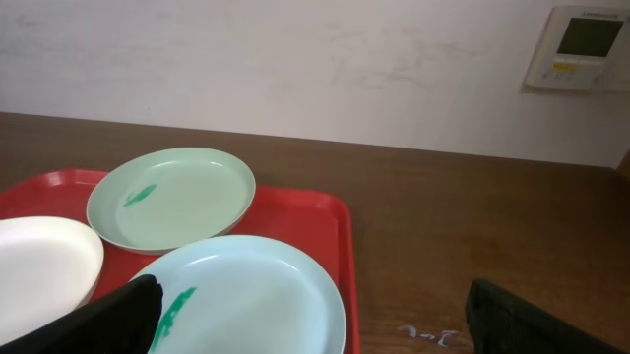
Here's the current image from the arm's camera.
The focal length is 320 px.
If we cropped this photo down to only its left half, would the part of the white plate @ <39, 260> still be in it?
yes
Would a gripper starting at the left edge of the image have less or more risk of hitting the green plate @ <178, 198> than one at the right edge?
more
